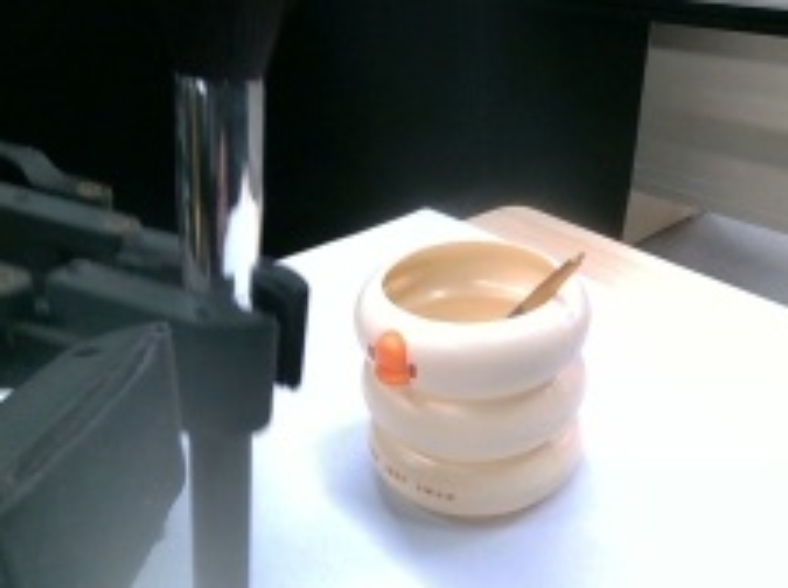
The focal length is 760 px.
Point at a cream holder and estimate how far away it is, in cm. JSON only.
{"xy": [474, 376], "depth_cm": 29.4}
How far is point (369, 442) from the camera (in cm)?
35.4
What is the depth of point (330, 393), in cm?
43.0
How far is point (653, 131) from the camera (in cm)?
173.4
